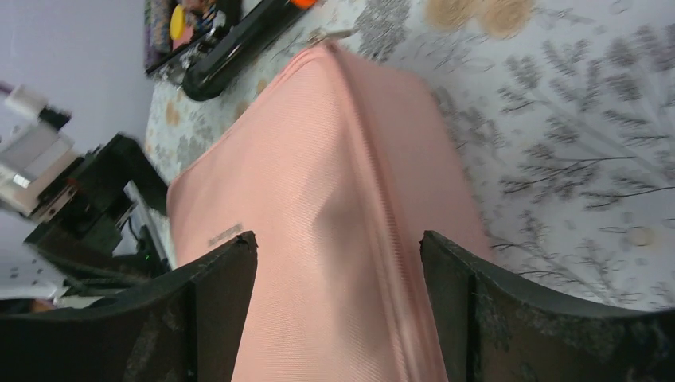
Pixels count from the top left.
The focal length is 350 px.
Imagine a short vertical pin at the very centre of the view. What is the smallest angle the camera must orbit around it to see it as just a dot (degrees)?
47
